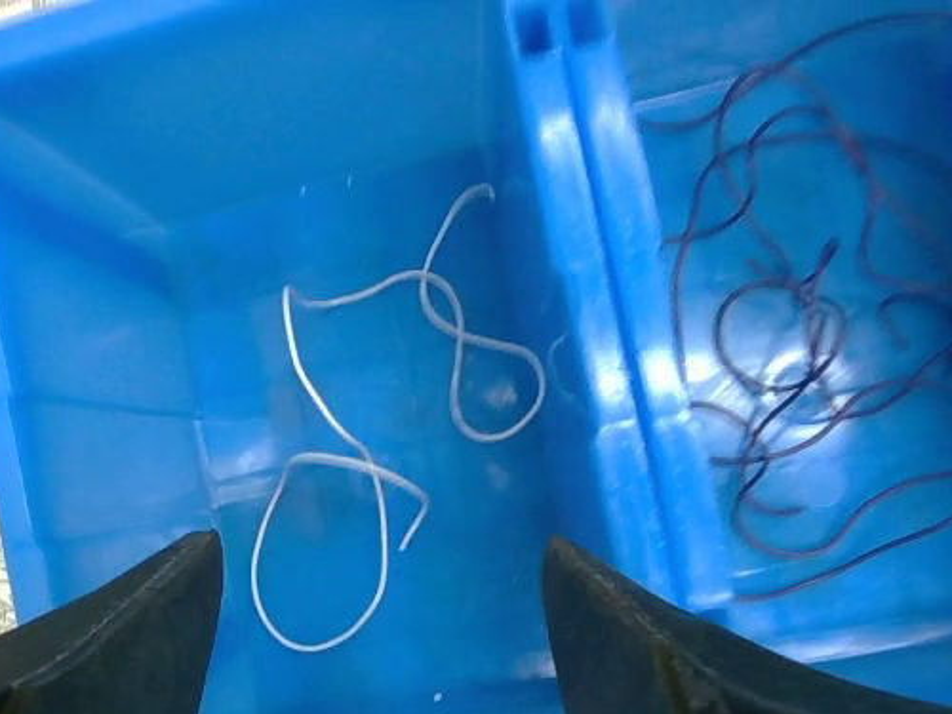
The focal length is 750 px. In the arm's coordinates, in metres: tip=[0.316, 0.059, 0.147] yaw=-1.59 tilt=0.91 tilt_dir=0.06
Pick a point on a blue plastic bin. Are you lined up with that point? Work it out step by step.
Blue plastic bin: at (157, 162)
Where the gripper would land, going straight down: (423, 523)
Offset right in the picture ≈ -0.079 m
Offset up in the picture ≈ 0.115 m
Picture right, in the arm's axes = (cos(yaw), sin(yaw)) = (cos(-1.59), sin(-1.59)) = (-0.019, -1.000)
Picture up, in the arm's axes = (-sin(yaw), cos(yaw)) = (1.000, -0.019)
Move = offset right × picture right + offset up × picture up = -0.079 × (-0.019, -1.000) + 0.115 × (1.000, -0.019) = (0.117, 0.077) m
Target = tip + move = (0.316, 0.059) + (0.117, 0.077) = (0.433, 0.136) m
Length of the move = √(0.117² + 0.077²) = 0.140 m
Lined up (within 0.02 m)? 0.140 ≥ 0.02, so no
